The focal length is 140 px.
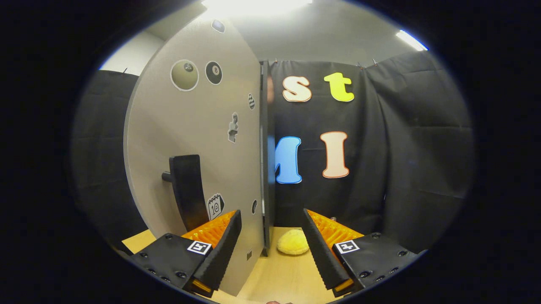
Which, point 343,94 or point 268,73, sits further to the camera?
point 343,94

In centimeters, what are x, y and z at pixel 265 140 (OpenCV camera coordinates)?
(-2.5, -5.7, 40.6)

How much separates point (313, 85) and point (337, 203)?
85.1cm

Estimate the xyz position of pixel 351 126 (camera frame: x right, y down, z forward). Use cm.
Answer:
(45.9, -20.9, 71.5)

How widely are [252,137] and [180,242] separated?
0.317 metres

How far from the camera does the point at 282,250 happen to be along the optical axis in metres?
0.515

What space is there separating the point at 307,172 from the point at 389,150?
57.4 cm

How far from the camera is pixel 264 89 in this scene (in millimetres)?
389

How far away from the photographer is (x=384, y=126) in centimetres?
66.2

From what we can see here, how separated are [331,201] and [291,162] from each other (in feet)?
1.208

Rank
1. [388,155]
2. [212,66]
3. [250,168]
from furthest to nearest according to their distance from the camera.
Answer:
[388,155], [250,168], [212,66]

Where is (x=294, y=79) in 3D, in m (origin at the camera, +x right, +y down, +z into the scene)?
(0.130, -0.576, 0.754)

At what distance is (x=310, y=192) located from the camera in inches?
30.31

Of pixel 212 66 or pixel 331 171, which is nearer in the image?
pixel 212 66

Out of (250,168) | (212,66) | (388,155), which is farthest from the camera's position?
(388,155)

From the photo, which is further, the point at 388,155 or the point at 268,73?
the point at 388,155

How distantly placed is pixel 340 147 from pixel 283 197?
0.476 metres

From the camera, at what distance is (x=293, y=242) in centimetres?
55.0

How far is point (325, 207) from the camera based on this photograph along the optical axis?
0.760m

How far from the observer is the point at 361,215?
2.334ft

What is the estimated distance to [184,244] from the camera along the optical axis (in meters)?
0.061

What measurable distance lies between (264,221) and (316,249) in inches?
16.19

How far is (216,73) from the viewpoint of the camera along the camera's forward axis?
0.186 meters
